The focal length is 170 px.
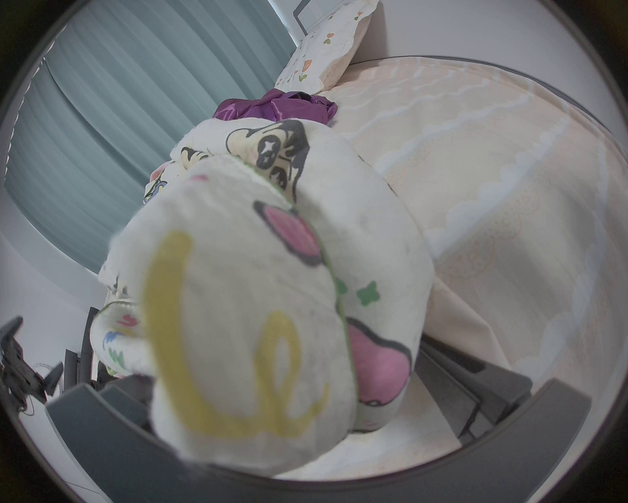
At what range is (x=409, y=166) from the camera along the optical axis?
11.4 centimetres

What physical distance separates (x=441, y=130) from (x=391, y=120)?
0.206 feet

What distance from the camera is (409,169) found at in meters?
0.113

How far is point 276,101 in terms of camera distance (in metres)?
0.152

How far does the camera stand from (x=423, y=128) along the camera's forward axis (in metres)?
0.122

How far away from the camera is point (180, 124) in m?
0.856

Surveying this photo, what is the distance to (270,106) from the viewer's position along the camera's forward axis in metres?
0.153

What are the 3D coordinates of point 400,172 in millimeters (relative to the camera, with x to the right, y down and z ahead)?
(68, -62, 116)

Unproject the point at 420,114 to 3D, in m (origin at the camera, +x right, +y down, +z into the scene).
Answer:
(0.115, -0.148, 0.132)

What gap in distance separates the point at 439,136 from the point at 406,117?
0.178 ft

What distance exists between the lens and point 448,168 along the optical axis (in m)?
0.095

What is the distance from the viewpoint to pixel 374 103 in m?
0.186

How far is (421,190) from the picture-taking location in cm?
10.1

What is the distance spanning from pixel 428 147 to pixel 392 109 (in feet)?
0.340

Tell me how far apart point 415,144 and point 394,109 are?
0.299ft

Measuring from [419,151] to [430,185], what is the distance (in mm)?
42

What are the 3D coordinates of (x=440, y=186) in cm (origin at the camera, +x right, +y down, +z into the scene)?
(8.6, -4.4, 9.4)
